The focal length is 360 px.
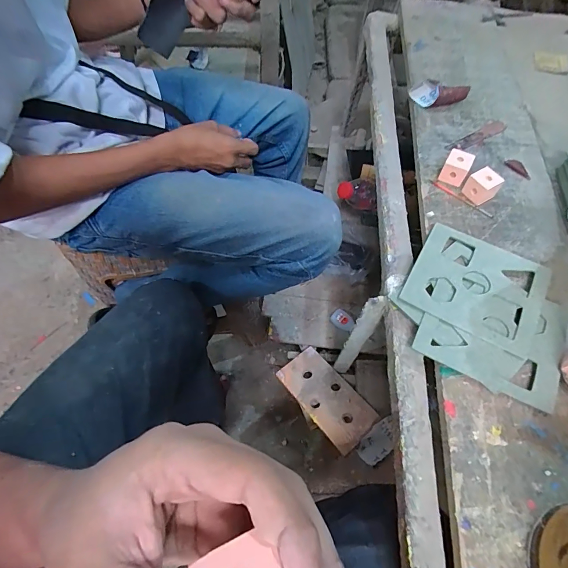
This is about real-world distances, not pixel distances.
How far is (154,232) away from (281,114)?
15.05 inches

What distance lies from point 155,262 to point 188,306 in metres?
0.176

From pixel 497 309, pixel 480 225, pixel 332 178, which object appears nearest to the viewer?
pixel 497 309

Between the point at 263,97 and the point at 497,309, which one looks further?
the point at 263,97

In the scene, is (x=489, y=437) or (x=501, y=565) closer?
(x=501, y=565)

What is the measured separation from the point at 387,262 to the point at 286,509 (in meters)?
0.371

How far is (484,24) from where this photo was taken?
2.288 feet

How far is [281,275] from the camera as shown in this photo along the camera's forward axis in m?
0.500

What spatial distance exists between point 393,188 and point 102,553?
0.496 meters

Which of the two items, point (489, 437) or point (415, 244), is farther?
point (415, 244)

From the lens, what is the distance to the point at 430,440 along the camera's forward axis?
0.349 m

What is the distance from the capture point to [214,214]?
1.510 ft

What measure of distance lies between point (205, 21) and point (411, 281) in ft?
1.416

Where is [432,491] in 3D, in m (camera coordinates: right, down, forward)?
(0.136, 0.190, 0.329)

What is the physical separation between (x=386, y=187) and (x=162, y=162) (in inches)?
12.28

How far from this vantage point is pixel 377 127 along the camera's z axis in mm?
582

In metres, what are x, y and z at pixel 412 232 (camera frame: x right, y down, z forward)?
(0.172, -0.069, 0.477)

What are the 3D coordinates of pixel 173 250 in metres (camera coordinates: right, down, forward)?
(-0.153, -0.047, 0.492)

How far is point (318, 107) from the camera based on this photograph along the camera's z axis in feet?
4.555

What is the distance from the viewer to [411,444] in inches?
13.66

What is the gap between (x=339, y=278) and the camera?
0.775m

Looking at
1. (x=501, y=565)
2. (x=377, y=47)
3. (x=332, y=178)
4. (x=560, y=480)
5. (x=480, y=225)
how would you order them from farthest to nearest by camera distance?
(x=332, y=178)
(x=377, y=47)
(x=480, y=225)
(x=560, y=480)
(x=501, y=565)

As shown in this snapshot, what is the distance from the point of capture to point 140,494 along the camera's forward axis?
0.133m
